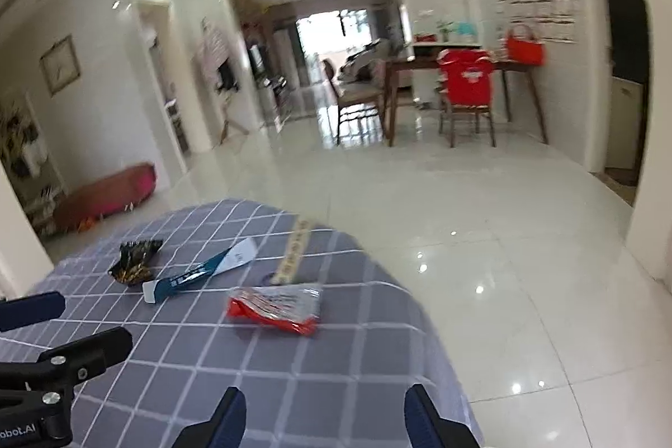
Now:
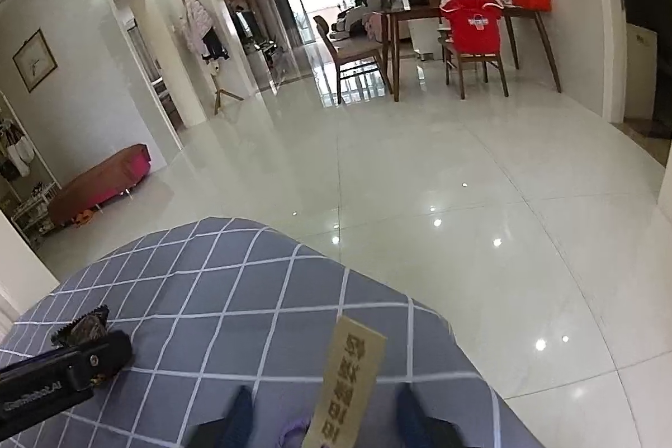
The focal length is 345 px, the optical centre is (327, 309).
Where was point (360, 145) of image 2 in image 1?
[353, 185]
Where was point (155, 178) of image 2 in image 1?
[158, 198]
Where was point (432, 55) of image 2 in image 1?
[430, 104]
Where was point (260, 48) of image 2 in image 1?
[270, 84]
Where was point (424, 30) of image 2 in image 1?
[424, 80]
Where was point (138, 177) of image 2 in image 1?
[143, 194]
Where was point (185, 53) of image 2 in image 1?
[200, 81]
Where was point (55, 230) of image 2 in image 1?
[58, 234]
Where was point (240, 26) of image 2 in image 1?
[254, 60]
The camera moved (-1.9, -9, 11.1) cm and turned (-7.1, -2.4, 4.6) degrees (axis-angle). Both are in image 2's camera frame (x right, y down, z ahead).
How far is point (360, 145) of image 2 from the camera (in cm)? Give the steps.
In image 1: (353, 185)
Lens distortion: too large to triangulate
Depth by eye ~ 173.9 cm
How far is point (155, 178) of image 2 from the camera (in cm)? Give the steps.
In image 1: (158, 198)
Lens distortion: too large to triangulate
Depth by eye ~ 248.2 cm
